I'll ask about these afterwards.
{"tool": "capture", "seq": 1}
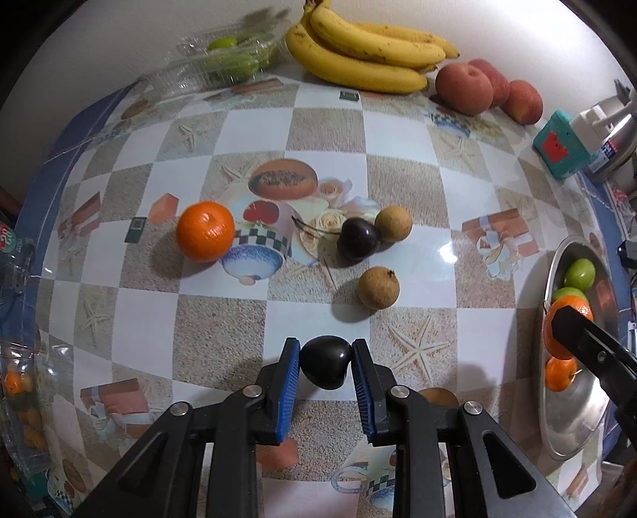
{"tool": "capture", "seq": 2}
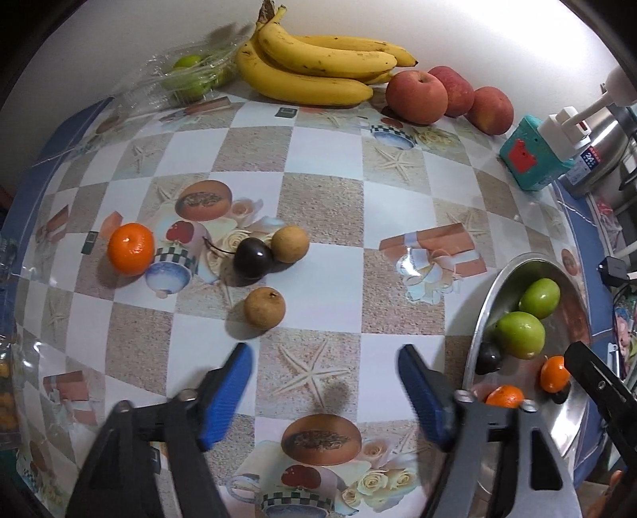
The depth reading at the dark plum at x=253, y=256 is 15.0 cm.
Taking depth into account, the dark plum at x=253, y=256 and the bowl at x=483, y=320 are 15.8 cm apart.
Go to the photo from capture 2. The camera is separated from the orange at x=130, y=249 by 13.2 cm.
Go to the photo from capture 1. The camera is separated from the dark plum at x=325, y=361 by 11.2 cm.
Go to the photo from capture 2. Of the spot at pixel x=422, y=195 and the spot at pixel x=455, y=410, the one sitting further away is the spot at pixel x=422, y=195.
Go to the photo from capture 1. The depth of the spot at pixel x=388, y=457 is 13.1 cm.
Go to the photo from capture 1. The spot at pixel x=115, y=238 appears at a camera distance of 16.1 cm.
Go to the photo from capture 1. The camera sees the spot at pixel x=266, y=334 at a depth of 15.0 cm.
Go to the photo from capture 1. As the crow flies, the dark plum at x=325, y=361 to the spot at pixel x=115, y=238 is 21.0 cm.
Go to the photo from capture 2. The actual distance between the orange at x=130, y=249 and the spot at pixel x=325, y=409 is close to 17.4 cm.
